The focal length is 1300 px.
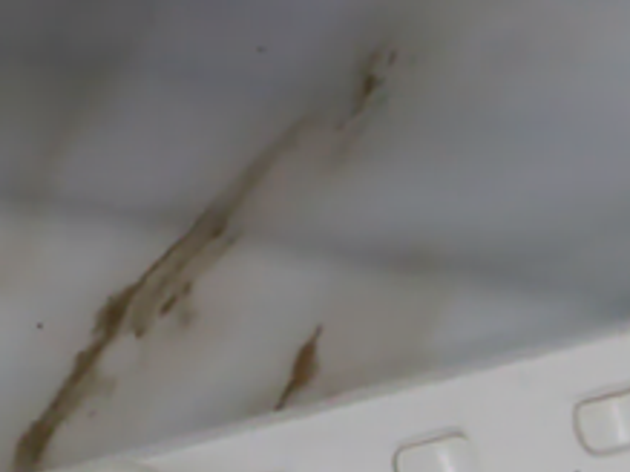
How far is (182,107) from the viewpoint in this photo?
1.093ft

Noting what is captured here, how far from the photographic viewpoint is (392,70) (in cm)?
34.0

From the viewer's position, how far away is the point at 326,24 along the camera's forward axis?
0.338 meters

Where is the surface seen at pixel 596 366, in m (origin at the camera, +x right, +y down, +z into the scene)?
(0.064, 0.030, 0.313)

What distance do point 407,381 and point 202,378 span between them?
5.1 cm

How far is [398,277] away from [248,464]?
0.216 ft

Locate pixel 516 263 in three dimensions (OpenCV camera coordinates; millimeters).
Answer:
(51, 7, 342)

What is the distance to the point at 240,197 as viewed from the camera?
13.16 inches

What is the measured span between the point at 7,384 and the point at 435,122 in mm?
129

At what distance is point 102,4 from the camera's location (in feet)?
1.089

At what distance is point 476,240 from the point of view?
1.118ft

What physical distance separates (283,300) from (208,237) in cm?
2.5

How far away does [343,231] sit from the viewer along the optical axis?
1.105 feet

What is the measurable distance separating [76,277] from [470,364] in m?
0.100

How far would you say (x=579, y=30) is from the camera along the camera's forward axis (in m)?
0.346

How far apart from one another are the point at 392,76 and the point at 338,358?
0.241ft

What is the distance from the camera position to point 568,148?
344 mm

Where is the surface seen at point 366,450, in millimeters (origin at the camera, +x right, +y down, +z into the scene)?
(12, 50, 307)
